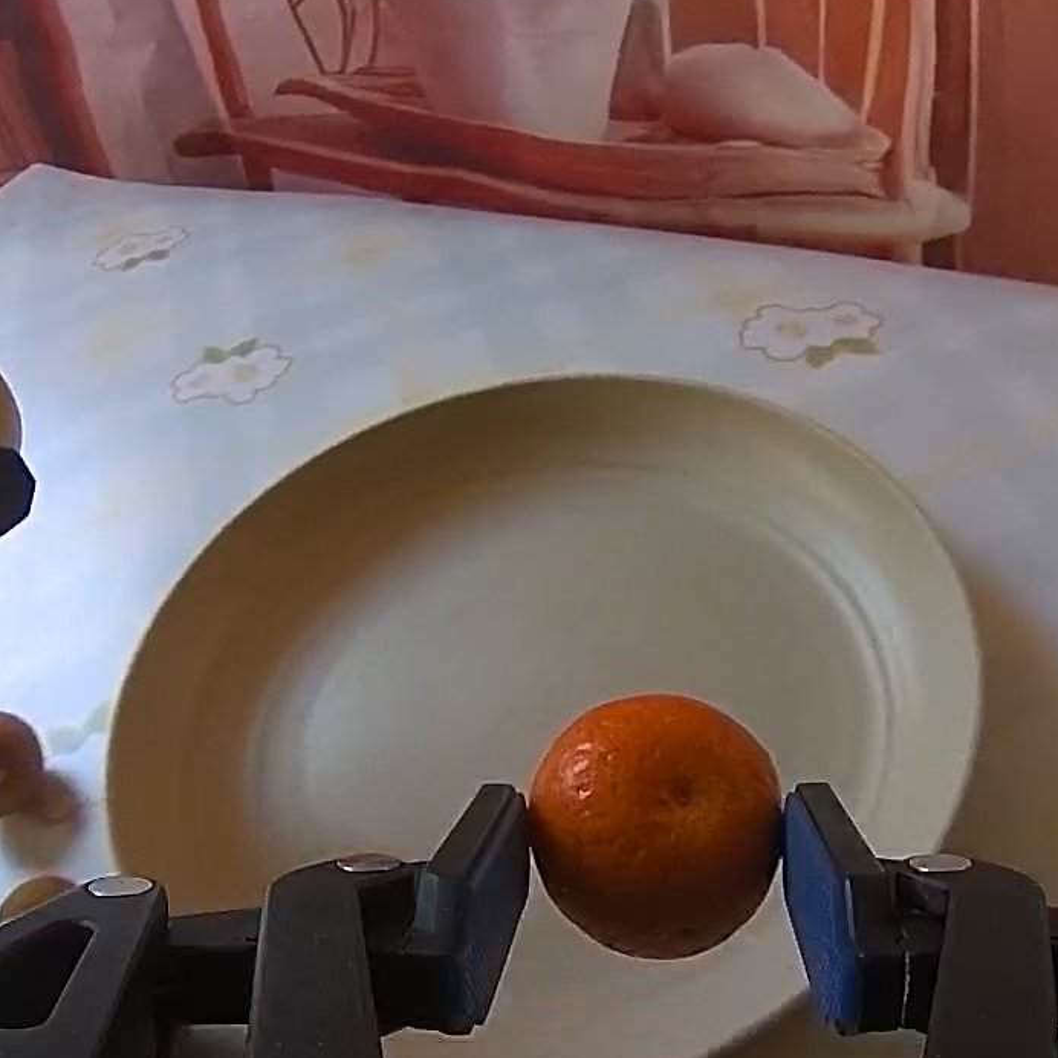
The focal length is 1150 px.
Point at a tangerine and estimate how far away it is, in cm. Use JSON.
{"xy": [652, 798], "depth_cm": 13.4}
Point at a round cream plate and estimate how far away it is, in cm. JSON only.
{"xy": [491, 563], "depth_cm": 29.5}
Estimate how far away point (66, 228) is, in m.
0.502
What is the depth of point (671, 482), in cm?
30.1
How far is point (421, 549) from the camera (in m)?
0.302
